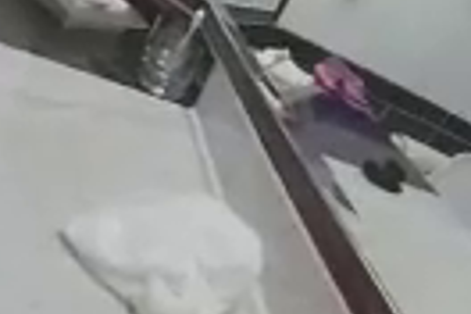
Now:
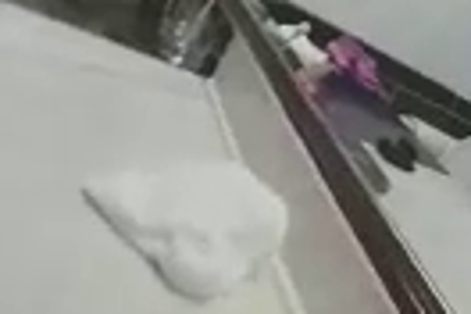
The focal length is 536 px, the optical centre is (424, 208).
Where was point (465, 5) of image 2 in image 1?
[452, 21]
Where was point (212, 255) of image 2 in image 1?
[187, 295]
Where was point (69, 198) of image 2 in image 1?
[47, 241]
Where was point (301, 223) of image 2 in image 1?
[278, 257]
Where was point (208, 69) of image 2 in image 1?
[190, 99]
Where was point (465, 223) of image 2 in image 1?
[452, 243]
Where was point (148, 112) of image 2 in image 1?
[125, 148]
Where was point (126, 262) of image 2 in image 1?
[103, 305]
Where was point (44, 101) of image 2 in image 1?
[24, 141]
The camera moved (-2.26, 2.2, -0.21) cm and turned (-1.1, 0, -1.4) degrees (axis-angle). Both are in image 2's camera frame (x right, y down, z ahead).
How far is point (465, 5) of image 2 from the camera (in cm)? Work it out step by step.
In image 1: (452, 21)
Lens distortion: too large to triangulate
Estimated depth ≈ 159.1 cm
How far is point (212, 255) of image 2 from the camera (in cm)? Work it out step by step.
In image 1: (187, 295)
Lens distortion: too large to triangulate
Estimated depth ≈ 43.7 cm
